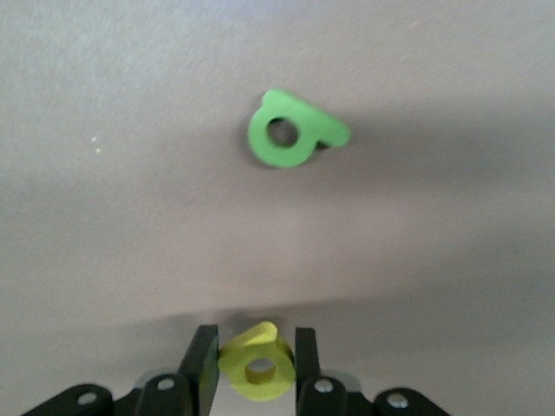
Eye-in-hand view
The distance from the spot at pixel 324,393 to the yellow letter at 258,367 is 5.1 centimetres.
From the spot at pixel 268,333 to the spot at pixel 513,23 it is 13.6 centimetres.
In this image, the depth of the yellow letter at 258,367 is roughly 16.0 centimetres.
